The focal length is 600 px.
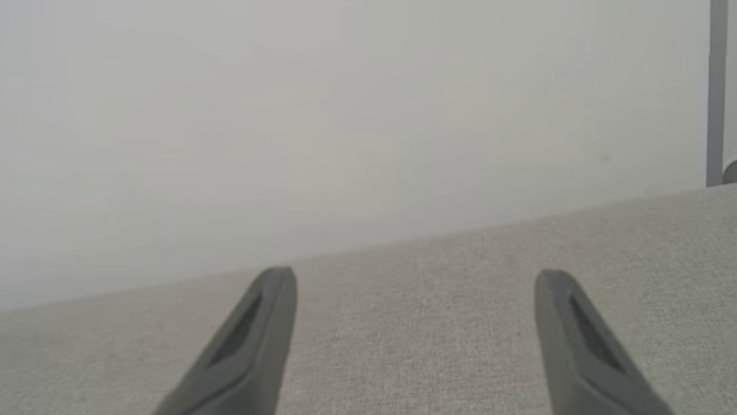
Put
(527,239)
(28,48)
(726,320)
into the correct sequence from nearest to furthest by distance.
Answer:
(726,320) < (527,239) < (28,48)

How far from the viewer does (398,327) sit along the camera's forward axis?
33.4cm

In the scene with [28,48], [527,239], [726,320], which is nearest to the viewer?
[726,320]

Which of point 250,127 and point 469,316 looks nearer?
point 469,316

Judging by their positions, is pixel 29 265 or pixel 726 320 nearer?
pixel 726 320

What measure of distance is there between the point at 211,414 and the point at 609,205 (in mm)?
364

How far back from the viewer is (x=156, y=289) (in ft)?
1.474

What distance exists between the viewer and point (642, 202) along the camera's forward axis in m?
0.387

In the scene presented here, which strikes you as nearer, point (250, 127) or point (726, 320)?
point (726, 320)

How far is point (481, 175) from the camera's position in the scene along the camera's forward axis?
54.1 centimetres

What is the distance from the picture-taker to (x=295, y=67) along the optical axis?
0.509 metres

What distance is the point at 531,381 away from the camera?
10.89 inches

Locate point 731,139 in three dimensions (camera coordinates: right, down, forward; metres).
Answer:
(0.337, -0.062, 0.535)

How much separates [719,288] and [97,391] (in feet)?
1.131

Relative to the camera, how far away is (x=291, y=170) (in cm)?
55.9

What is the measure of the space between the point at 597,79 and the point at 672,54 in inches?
2.47

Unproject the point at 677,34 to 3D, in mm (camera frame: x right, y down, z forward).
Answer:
(249, -139, 463)

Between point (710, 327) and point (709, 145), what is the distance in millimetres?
294

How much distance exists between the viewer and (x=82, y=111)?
0.553 meters

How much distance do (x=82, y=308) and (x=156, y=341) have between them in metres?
0.105

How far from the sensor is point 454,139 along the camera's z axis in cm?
52.6

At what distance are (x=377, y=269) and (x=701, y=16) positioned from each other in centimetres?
32.6

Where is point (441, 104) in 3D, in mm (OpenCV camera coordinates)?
(63, -88, 511)
